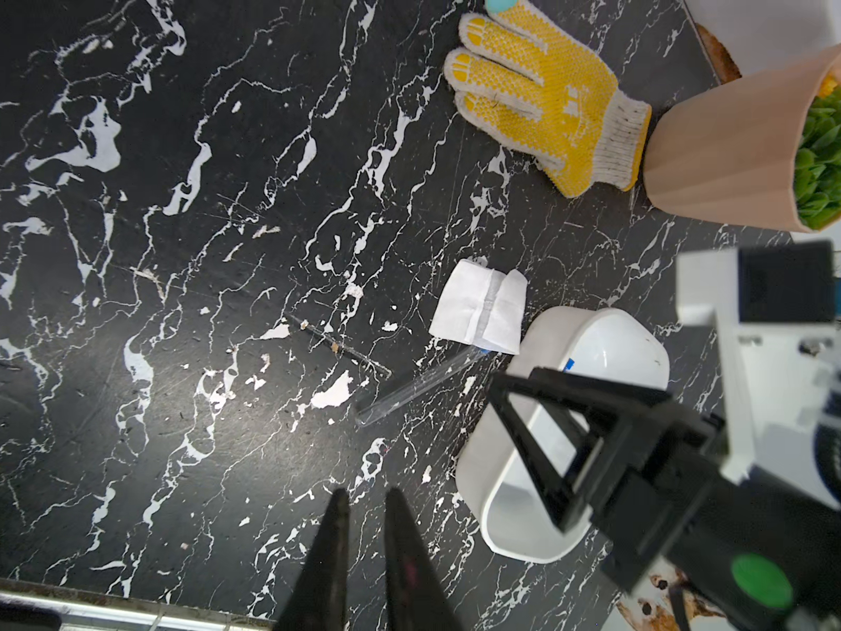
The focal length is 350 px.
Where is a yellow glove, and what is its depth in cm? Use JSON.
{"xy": [554, 108], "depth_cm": 30.7}
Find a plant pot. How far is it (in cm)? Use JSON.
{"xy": [722, 145], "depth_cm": 30.3}
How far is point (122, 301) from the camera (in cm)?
23.9
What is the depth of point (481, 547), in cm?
42.8
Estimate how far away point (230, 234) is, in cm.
25.3
